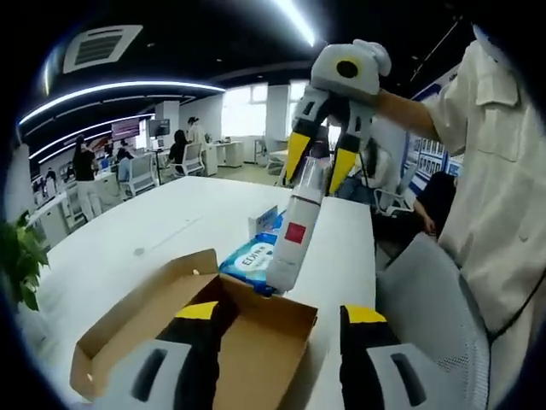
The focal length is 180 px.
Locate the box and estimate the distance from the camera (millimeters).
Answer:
(247,350), 220 millimeters

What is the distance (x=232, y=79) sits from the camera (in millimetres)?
3492

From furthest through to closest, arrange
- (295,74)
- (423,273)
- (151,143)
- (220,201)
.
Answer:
(295,74) > (151,143) > (220,201) > (423,273)

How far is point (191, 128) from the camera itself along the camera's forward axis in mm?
2735

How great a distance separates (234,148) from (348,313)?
476.8cm

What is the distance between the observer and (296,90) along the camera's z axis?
3600mm

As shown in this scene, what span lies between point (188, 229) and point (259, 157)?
14.627 feet

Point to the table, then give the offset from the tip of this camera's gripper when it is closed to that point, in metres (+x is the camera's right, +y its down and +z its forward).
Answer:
(162,222), offset (-0.426, -0.050, 0.422)

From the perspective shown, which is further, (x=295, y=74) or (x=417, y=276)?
(x=295, y=74)

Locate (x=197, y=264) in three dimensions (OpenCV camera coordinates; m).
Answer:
(-0.147, 0.073, 0.285)

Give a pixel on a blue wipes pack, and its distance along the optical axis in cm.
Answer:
(253,259), 35.9 cm

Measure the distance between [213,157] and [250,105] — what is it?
1.951m

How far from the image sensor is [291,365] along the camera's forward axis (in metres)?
0.202

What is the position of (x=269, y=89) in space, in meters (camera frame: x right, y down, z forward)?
(-0.320, -3.448, 3.727)

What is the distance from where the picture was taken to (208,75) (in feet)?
10.030

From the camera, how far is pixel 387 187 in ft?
5.128

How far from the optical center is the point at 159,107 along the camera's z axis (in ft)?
12.719

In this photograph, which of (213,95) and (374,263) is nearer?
(374,263)

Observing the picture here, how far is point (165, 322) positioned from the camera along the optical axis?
0.167 metres

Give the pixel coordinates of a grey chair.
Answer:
(431, 299)

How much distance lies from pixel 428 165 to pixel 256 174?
3.452 meters
